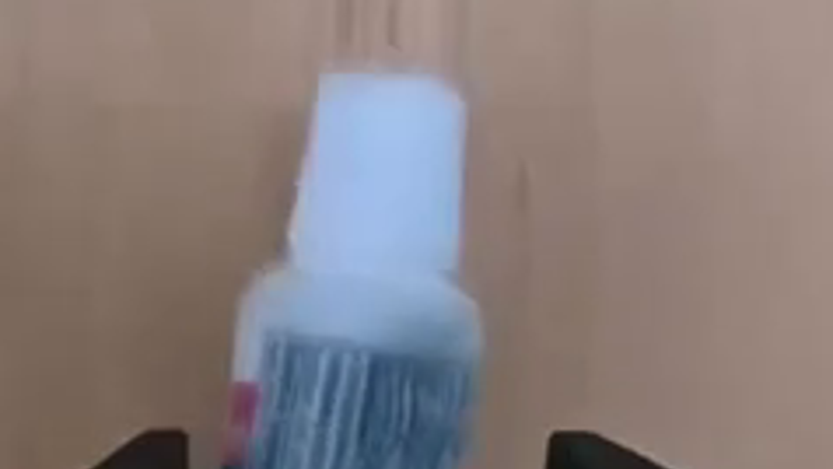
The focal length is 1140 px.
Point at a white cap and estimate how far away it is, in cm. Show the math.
Pixel: (383, 166)
Opposite edges: (374, 271), (382, 72)
Size in pixels = √((382 − 374)² + (271 − 72)²) = 199 px
Actual size ≈ 2.2 cm
Distance from the camera = focal length × actual size / size in pixels = 1140 × 2.2 / 199 = 12.6 cm
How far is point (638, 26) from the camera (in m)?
0.139
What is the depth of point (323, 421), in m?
0.116
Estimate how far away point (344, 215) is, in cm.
11.8
